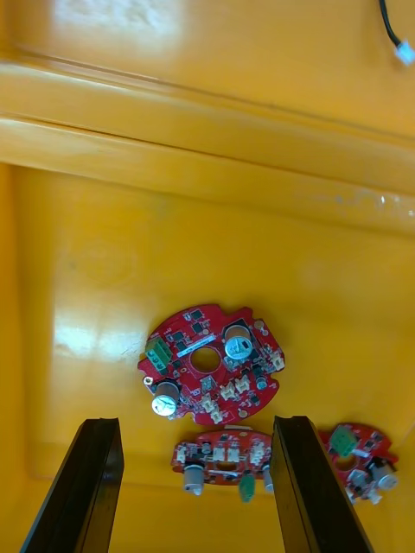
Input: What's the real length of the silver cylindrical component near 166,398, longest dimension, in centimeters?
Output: 2 centimeters or so.
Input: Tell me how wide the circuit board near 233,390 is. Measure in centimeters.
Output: My estimate is 7 centimeters.
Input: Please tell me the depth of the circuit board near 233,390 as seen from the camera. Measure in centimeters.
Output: Around 22 centimeters.
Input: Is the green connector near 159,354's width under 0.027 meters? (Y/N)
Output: Y
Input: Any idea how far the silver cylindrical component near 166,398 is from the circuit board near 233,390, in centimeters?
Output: About 4 centimeters, straight-line.
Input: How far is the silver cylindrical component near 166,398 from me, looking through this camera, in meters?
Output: Roughly 0.22 meters.
